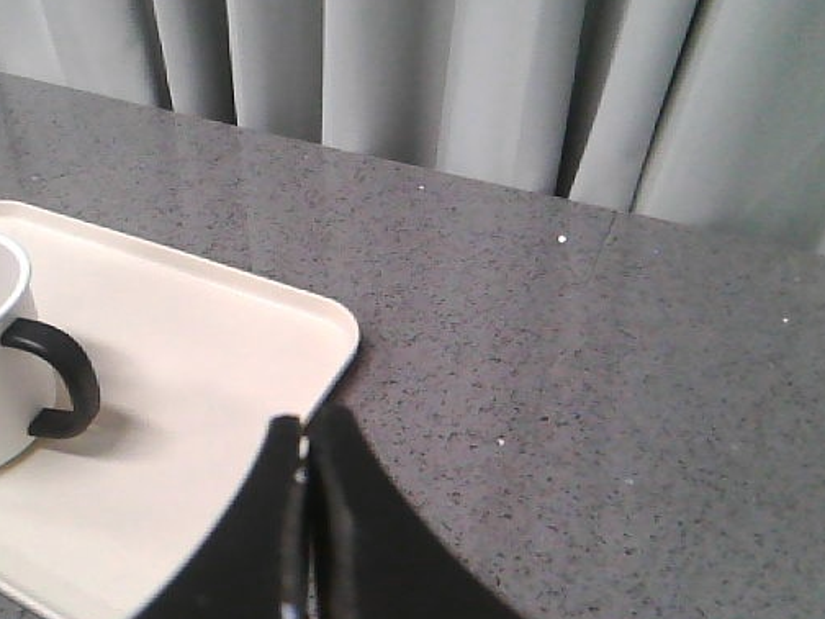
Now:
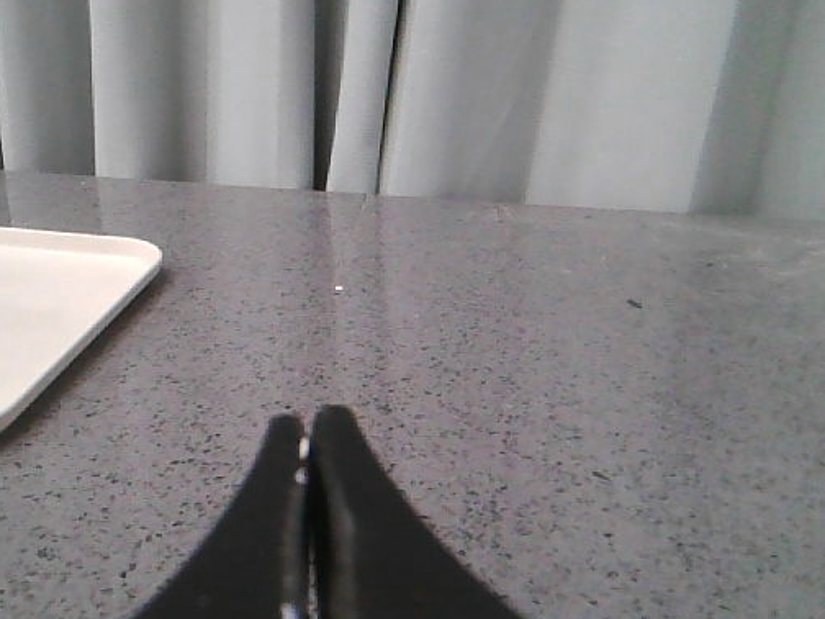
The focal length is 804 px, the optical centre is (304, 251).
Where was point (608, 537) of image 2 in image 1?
out of view
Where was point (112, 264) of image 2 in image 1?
[317, 328]
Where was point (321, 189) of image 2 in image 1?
[564, 195]
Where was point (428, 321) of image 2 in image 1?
[643, 493]
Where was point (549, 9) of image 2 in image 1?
out of view
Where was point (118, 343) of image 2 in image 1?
hidden
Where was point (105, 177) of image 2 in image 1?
[331, 149]
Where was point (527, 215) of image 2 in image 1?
[819, 283]
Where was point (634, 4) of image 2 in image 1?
out of view
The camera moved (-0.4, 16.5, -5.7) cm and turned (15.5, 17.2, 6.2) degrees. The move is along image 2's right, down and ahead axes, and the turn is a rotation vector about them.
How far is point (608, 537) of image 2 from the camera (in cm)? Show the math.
In image 1: out of view, so can't triangulate
Depth ≈ 26.5 cm
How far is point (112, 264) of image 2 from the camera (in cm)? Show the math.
In image 1: (317, 328)
Lens distortion: small
Corrected for the turn = (317, 328) rotated by (-15.5, -17.2, -6.2) degrees = (83, 581)
Disparity in y = 581 - 264 = 317 px
Pixels from centre = 581 - 251 = 330 px
Depth = (focal length × move down - pixels from centre × move ahead) / disparity = (804 × 16.5 - 330 × (-5.7)) / 317 = (13266 - (-1881)) / 317 = 15147 / 317 = 47.8 cm
